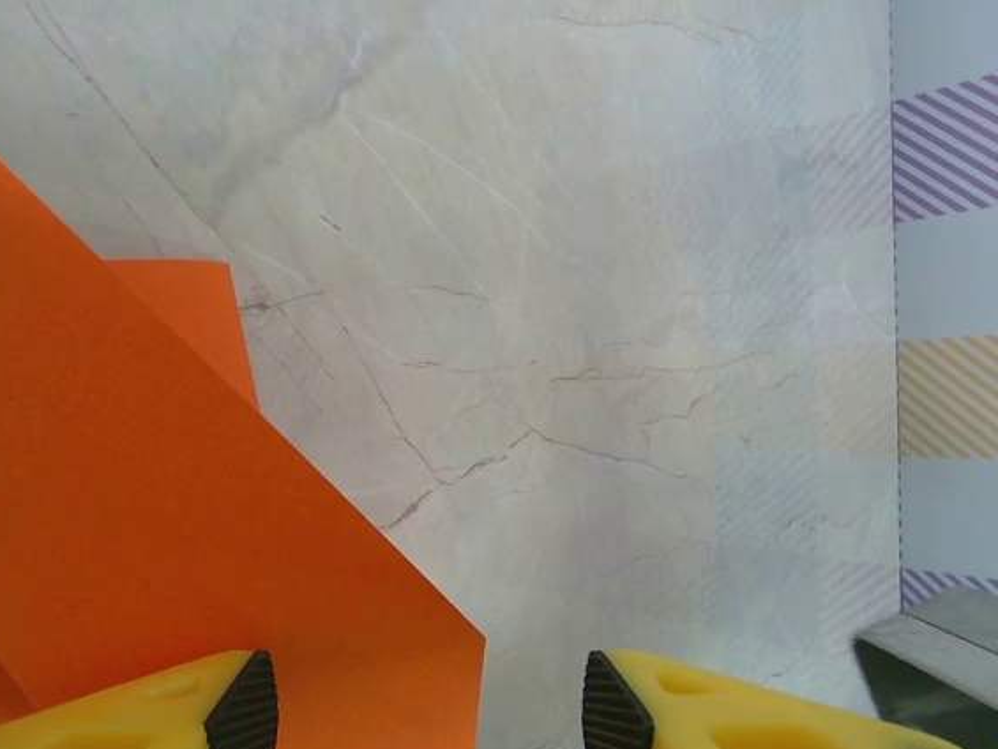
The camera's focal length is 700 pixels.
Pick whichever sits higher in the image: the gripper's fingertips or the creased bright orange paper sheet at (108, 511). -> the creased bright orange paper sheet at (108, 511)
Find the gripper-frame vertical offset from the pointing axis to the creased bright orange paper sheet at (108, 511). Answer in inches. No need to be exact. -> up: 1 inch
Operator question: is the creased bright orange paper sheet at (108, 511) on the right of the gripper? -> no
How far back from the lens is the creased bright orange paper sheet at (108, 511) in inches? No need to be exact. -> about 3 inches
